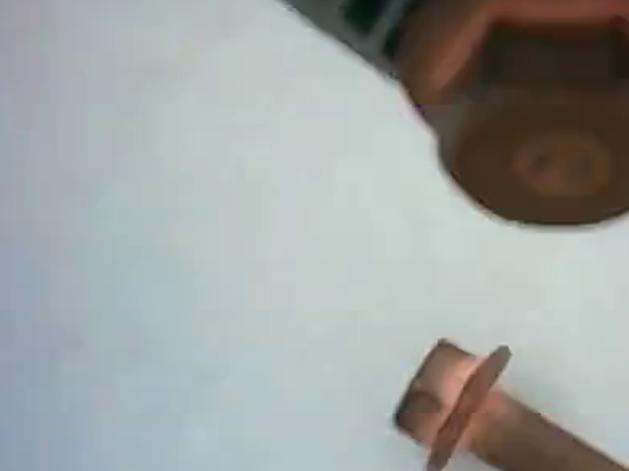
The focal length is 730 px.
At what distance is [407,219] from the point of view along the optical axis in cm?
22.8

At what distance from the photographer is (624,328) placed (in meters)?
0.233

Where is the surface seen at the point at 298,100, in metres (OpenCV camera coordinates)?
(-0.005, -0.040, 0.220)

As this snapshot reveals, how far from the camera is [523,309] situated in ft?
0.767

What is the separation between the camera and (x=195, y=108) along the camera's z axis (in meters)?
0.223

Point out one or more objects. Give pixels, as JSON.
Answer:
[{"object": "held copper flange-head bolt", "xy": [559, 98]}]

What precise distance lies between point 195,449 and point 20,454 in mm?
61

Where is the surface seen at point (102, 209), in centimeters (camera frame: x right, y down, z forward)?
(-6.6, -0.8, 23.5)

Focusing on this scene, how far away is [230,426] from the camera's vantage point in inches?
9.96

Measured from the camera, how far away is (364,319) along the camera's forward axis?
0.239 metres

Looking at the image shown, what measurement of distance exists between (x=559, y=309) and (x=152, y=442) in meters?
0.146

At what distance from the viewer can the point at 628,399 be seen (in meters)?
0.240

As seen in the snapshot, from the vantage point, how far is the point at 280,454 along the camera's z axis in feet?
0.835

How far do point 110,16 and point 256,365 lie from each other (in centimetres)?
11.7

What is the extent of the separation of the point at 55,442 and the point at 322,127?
144mm
